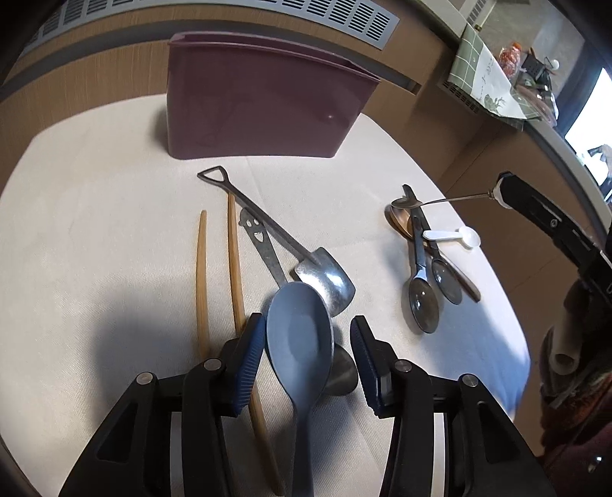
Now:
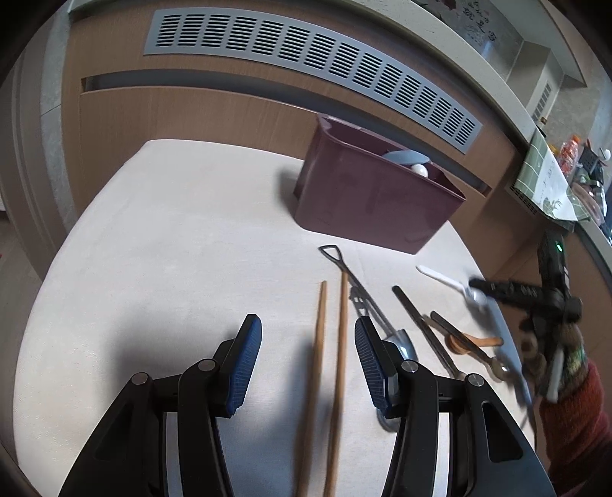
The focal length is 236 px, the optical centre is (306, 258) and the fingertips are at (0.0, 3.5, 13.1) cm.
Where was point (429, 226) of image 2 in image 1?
[337, 119]
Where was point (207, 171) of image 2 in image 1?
[82, 141]
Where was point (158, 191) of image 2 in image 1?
[36, 185]
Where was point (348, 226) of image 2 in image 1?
[238, 142]
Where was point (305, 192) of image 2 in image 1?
[169, 117]
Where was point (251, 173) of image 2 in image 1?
[127, 122]
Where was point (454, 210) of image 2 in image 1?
[368, 96]
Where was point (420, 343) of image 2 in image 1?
[351, 263]
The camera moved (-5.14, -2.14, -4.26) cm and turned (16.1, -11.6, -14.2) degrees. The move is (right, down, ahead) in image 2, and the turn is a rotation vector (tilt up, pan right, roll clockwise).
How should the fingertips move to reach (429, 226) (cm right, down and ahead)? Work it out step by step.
Same point in image 1: (337, 119)
Lens distortion: too large to triangulate
Depth ≈ 25.7 cm
Right of the camera ≈ 14.9 cm
Down from the camera ≈ -3.9 cm
From the fingertips = (right, down, depth) − fingertips = (14.9, -3.9, 25.7) − (0.0, 3.5, 13.1) = (14.9, -7.4, 12.6) cm
Is that point where the fingertips would close? no
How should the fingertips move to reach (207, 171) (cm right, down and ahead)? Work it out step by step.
Same point in image 1: (82, 141)
Lens distortion: too large to triangulate
Depth ≈ 26.6 cm
Right of the camera ≈ -12.5 cm
Down from the camera ≈ -11.0 cm
From the fingertips = (right, down, depth) − fingertips = (-12.5, -11.0, 26.6) − (0.0, 3.5, 13.1) = (-12.5, -14.5, 13.5) cm
Is that point where the fingertips would close? no
